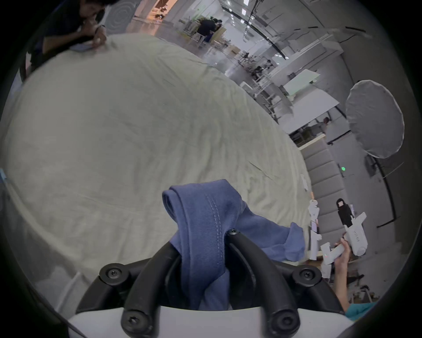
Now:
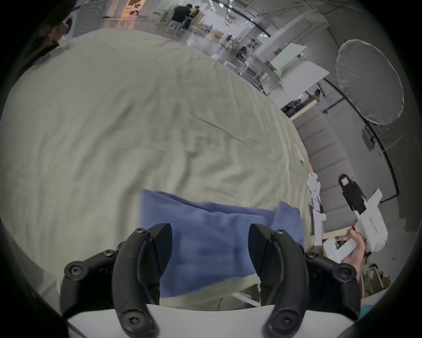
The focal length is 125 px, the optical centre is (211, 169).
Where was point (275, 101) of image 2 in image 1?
[285, 127]
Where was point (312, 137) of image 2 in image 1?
[317, 167]
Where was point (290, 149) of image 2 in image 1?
[298, 180]
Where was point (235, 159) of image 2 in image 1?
[267, 192]
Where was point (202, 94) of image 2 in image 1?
[246, 137]
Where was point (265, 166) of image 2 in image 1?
[282, 196]
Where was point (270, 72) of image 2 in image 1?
[283, 97]
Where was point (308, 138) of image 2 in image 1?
[313, 168]
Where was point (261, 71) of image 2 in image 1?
[274, 93]
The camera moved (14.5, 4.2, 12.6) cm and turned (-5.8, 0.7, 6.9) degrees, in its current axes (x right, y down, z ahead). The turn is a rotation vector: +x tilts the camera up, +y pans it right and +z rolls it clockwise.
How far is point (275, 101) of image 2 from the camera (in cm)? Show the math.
In image 1: (285, 127)
Lens distortion: too large to triangulate
Estimated depth ≈ 256.8 cm
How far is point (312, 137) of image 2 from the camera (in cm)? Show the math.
In image 1: (317, 167)
Lens distortion: too large to triangulate
Estimated depth ≈ 85.6 cm
